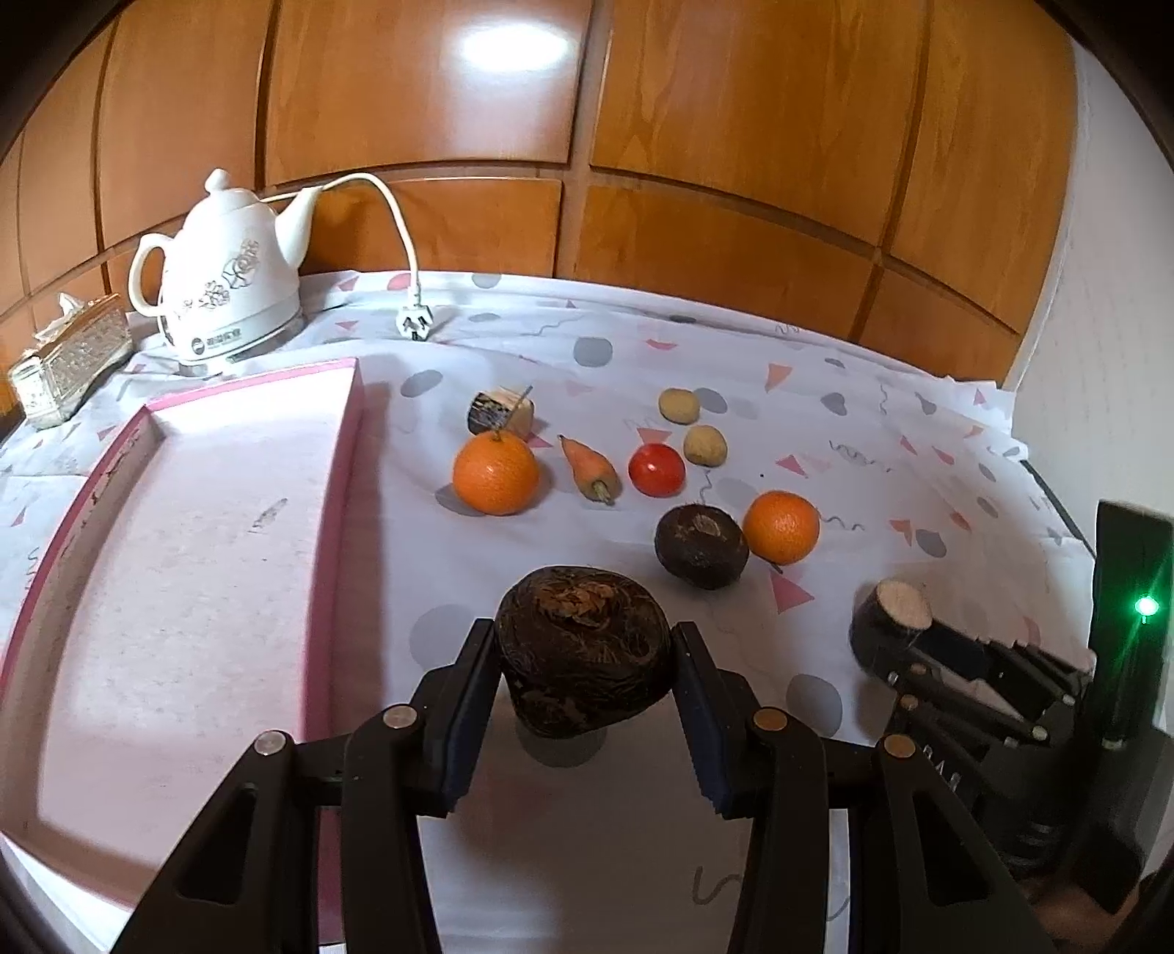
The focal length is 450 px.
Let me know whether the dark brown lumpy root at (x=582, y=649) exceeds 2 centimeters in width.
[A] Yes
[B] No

A

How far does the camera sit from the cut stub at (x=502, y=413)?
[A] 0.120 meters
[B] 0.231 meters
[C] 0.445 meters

B

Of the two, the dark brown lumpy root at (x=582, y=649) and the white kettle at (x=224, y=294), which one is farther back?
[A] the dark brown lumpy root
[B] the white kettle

B

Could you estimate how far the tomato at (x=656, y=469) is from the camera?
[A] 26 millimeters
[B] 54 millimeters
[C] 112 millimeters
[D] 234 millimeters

D

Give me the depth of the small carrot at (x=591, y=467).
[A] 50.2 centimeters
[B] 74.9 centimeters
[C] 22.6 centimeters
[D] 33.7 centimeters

C

